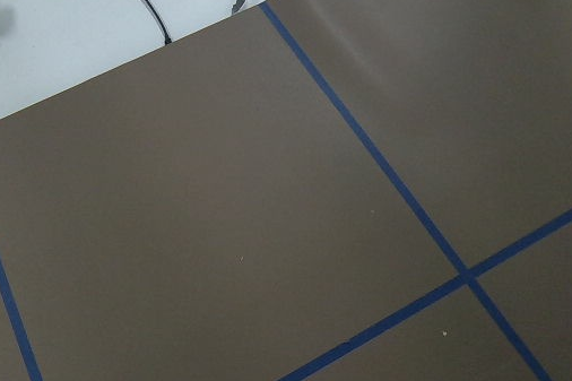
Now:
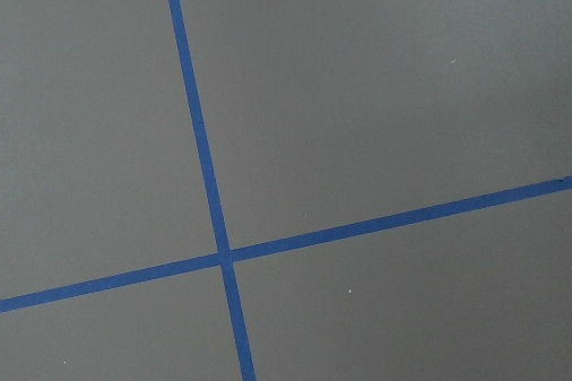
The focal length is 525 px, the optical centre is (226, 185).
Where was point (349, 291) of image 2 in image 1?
out of view
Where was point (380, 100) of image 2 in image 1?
[190, 306]
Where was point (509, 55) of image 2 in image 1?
[284, 241]
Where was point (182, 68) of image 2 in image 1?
[12, 319]
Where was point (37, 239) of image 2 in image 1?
out of view
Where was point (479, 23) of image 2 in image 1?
[256, 218]
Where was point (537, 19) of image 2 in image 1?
[299, 205]
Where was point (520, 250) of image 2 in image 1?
out of view
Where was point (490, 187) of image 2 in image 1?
[295, 362]
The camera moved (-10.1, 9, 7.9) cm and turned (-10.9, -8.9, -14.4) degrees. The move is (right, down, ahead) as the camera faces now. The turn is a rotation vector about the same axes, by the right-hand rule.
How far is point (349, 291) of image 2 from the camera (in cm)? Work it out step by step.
In image 1: out of view, so can't triangulate
Estimated depth ≈ 40.8 cm
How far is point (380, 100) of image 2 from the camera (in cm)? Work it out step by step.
In image 1: (190, 306)
Lens distortion: small
Corrected for the turn = (190, 306) rotated by (10.9, 8.9, 14.4) degrees = (255, 203)
Parallax in x = 255 − 380 = -125 px
Pixels from centre = 255 − 226 = 29 px
Depth = (focal length × move right − pixels from centre × move ahead) ÷ parallax = (525 × (-10.1) − 29 × 7.9) ÷ (-125) = (-5302.5 − 229.1) ÷ (-125) = -5531.6 ÷ (-125) = 44.3 cm
